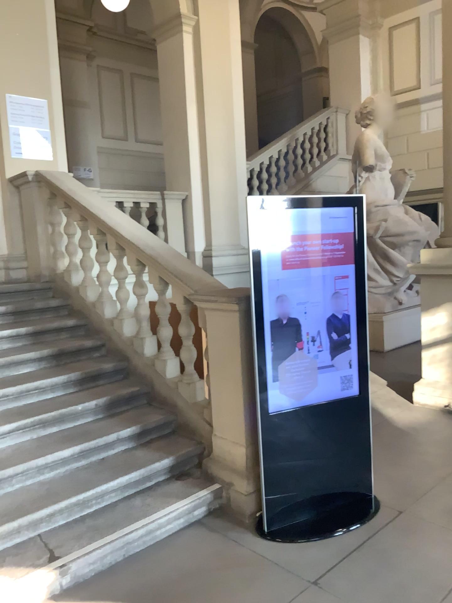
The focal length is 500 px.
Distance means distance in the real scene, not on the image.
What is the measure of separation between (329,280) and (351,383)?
64cm

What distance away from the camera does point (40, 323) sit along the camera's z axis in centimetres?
425

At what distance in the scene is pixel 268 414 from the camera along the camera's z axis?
2.73m

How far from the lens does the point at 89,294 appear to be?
173 inches

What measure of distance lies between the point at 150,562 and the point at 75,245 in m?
2.89

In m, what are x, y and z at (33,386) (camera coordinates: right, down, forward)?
(-1.33, 0.63, 3.48)

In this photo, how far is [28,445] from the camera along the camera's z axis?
118 inches

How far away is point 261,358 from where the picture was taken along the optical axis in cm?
274

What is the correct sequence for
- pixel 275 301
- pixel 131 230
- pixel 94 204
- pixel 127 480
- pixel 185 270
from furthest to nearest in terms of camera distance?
pixel 94 204, pixel 131 230, pixel 185 270, pixel 127 480, pixel 275 301

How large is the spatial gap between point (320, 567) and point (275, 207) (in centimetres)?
181

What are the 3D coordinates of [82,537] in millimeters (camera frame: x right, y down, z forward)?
(-718, 1218, 2531)

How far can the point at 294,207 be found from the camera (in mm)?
2736

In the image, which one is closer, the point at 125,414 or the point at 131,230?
the point at 125,414

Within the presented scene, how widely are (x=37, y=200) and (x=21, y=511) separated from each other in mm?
3222

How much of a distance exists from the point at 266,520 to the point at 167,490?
25.4 inches

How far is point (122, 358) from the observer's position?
4.05 meters

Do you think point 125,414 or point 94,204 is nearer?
point 125,414

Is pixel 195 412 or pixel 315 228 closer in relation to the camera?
pixel 315 228

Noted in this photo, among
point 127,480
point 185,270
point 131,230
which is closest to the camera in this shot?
point 127,480

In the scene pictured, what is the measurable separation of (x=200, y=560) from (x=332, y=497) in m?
0.87

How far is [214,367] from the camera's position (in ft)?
10.0

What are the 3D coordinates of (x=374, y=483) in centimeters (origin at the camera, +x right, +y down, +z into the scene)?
(96, 120, 322)

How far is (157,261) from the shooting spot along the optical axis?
347 centimetres
